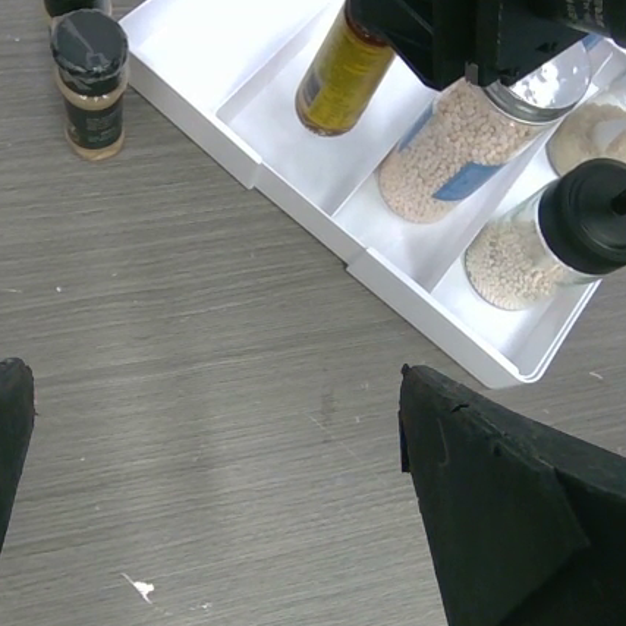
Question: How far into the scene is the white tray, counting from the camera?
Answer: 47 cm

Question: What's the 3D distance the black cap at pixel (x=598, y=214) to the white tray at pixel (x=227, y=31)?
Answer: 28 cm

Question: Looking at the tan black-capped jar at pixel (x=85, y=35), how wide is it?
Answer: 4 cm

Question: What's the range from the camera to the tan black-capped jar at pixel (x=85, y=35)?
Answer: 33 cm

